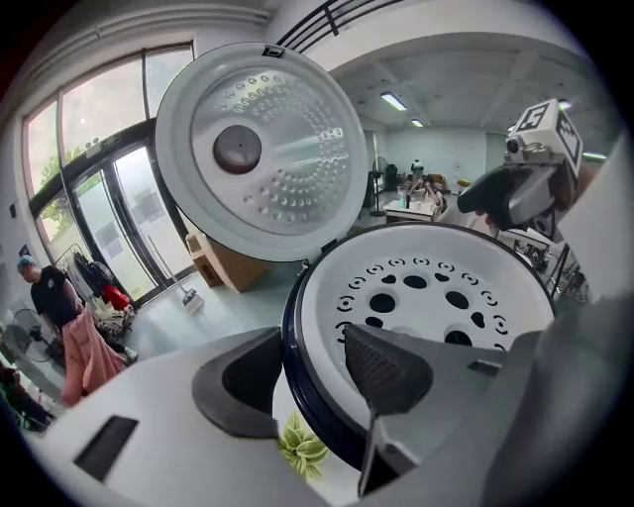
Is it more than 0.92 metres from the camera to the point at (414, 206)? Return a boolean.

true

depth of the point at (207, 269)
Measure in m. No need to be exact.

1.7

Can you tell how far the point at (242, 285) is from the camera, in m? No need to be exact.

1.7

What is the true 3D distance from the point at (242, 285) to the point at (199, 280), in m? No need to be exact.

1.0

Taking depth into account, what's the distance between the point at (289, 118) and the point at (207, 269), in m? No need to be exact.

2.1

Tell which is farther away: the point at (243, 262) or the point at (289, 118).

point at (243, 262)

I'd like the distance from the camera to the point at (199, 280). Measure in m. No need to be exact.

2.0

